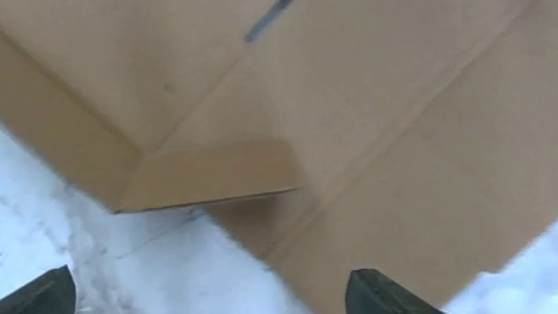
range to the cardboard at (444, 95) from gripper tips: 12.6 cm.
